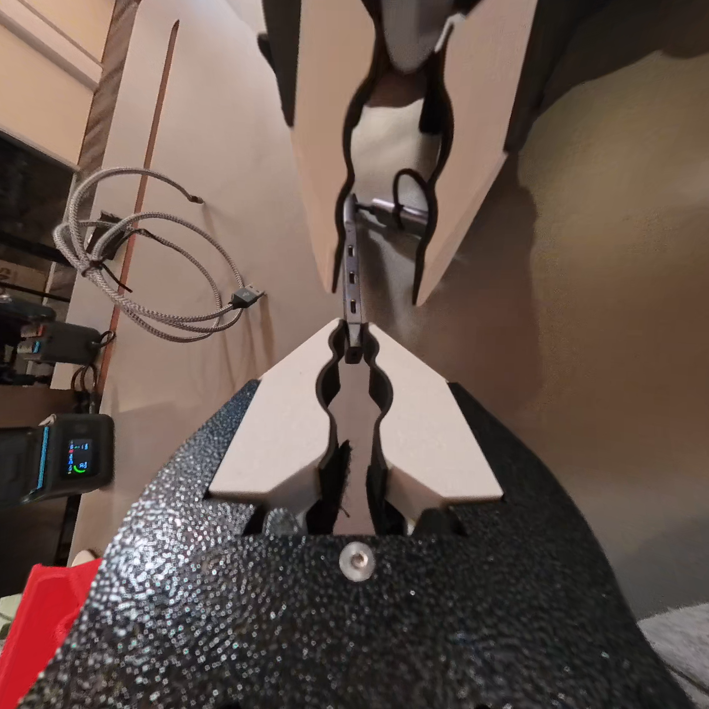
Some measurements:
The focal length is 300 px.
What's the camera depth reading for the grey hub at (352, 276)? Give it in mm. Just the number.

158

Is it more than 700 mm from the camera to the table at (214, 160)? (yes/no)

no

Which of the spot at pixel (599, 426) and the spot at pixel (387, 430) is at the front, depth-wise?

spot at pixel (387, 430)

